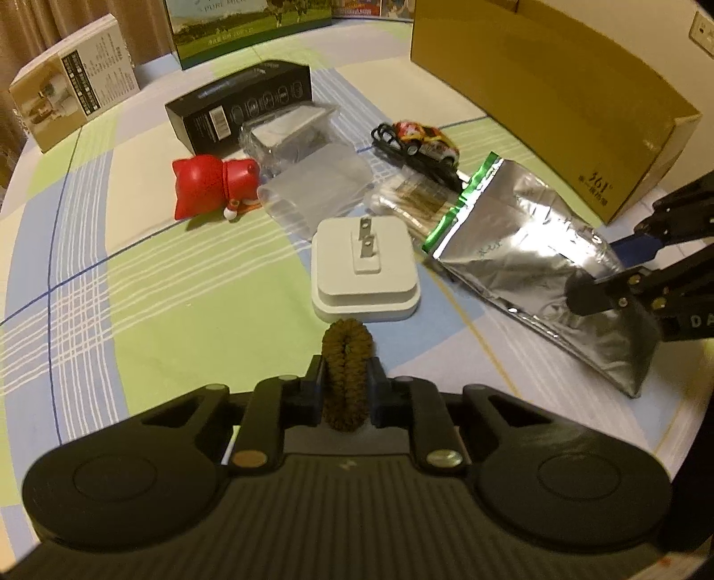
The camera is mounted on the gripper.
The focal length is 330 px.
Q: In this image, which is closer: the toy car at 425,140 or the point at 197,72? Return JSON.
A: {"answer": "toy car at 425,140"}
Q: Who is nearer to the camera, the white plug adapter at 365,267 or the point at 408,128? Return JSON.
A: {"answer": "white plug adapter at 365,267"}
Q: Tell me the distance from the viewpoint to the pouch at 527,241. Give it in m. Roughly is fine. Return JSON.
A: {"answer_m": 0.17}
